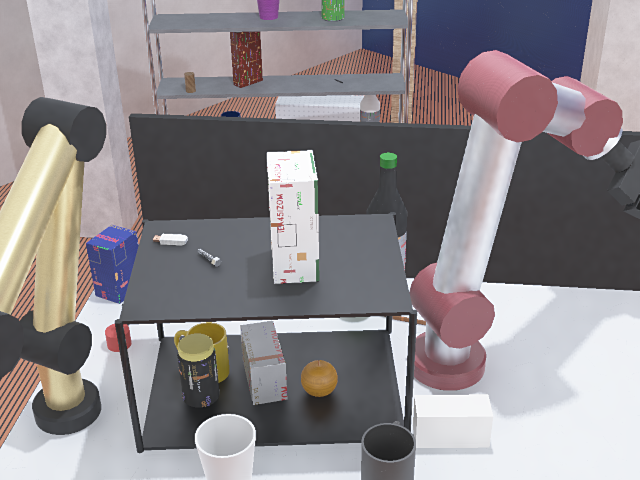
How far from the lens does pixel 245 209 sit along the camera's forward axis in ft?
6.628

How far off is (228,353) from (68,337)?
0.325 metres

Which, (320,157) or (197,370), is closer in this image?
(197,370)

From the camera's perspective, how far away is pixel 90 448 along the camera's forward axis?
137.1cm

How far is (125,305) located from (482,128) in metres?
0.583

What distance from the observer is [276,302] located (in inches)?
49.79

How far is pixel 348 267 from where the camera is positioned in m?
1.340

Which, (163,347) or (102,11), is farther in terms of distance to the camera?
(102,11)

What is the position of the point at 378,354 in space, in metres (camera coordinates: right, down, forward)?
(0.104, 0.203, 1.547)

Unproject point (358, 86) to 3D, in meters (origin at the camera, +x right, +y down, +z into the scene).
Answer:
(0.128, -0.510, 2.893)

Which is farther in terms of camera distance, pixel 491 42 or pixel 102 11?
pixel 491 42

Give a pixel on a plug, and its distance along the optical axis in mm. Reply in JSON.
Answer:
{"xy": [171, 239], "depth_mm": 1398}

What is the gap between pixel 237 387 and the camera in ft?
4.849

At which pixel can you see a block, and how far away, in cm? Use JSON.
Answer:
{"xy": [452, 421], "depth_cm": 133.1}

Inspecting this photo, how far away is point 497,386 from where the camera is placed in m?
1.480

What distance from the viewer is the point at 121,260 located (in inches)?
65.70

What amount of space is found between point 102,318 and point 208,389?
0.350 meters

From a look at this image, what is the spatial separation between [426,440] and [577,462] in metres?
0.231

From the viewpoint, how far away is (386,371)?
4.946ft
